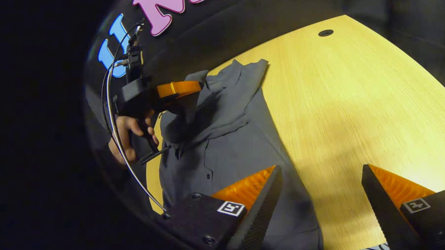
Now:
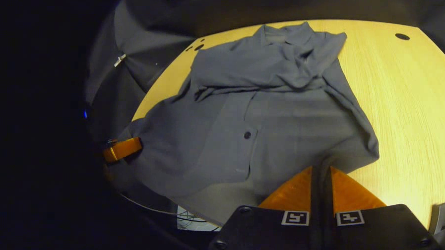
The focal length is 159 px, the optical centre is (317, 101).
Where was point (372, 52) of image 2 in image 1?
[292, 65]
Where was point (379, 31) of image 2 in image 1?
[302, 37]
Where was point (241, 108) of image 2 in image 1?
[202, 156]
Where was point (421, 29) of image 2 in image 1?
[348, 15]
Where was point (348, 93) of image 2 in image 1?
[264, 123]
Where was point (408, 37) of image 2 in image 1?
[331, 31]
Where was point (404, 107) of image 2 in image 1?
[323, 115]
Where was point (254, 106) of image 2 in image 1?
[208, 153]
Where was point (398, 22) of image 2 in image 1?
[322, 18]
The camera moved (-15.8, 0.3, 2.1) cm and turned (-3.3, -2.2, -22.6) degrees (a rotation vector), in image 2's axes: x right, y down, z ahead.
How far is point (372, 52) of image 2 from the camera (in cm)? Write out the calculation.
Match in image 1: (292, 65)
Lens distortion: too large to triangulate
Depth by eye: about 41.7 cm
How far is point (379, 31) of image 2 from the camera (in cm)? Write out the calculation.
Match in image 1: (302, 37)
Lens distortion: too large to triangulate
Depth by eye: about 51.7 cm
